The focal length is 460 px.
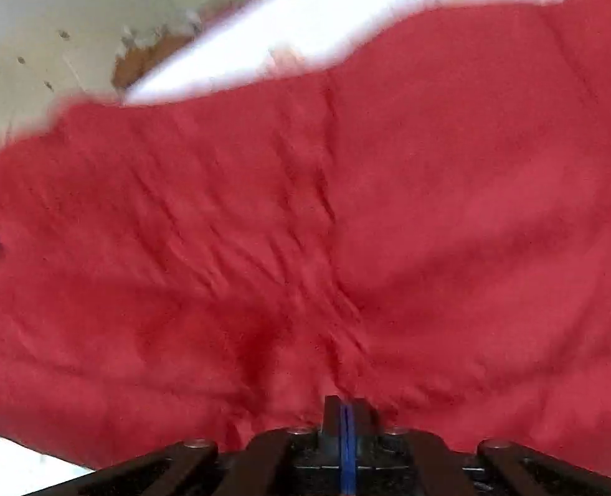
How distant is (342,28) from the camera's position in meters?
0.422

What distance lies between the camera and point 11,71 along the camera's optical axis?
1395 millimetres

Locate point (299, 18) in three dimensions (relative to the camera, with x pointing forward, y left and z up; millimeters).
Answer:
(516, 11, 272)

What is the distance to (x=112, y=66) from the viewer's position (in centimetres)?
180.0

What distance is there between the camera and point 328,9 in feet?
1.573

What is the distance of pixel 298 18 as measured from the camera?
51.9 centimetres

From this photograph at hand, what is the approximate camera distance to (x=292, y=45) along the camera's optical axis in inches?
18.55

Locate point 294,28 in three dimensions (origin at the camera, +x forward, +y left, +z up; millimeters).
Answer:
(505, 17, 253)

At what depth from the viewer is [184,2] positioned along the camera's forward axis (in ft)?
7.474

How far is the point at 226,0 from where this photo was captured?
2.371 meters

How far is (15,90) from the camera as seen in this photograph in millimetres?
1395
